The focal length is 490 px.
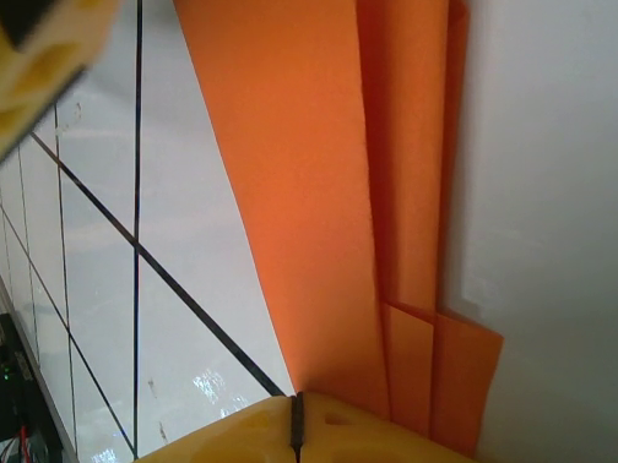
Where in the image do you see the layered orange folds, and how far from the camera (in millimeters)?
[363,130], 69 millimeters

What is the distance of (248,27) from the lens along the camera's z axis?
0.271ft

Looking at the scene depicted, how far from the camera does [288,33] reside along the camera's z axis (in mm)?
75

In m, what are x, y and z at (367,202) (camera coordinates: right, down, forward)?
(0.008, -0.004, 0.071)

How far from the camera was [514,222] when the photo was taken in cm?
6.2

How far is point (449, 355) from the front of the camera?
6.9cm

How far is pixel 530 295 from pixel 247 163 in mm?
54

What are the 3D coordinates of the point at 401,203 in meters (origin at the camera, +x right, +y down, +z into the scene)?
(0.013, -0.004, 0.069)

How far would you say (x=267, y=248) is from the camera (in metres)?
0.092

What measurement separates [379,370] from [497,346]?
1.9cm

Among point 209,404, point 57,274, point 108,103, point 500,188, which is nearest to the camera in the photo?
point 500,188

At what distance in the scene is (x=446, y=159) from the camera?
0.066 meters

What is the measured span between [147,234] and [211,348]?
47 millimetres

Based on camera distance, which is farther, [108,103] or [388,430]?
[108,103]

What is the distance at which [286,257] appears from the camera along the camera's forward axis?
88 mm

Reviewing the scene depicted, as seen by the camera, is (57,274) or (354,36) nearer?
(354,36)

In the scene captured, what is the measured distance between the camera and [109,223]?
183 mm
